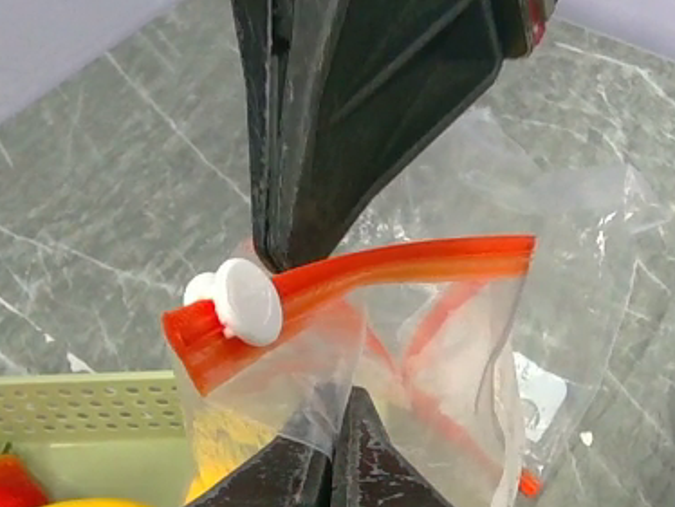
sensor-to-spot at (262, 305) distance ... 12.2 cm
the spot at (212, 219) depth estimate ... 63.4 cm
the spot at (647, 174) depth from viewpoint ... 63.0 cm
